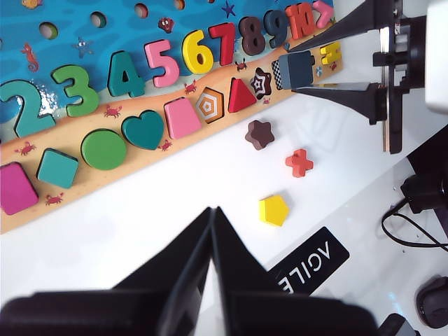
Scanning this photo from bottom to top, which of the yellow pentagon block at (274,209) or the cube at (300,69) do you reach last?
Answer: The cube
Should a rope on the cube at (300,69) be pulled leftwards to centre it in the frame?
Answer: Yes
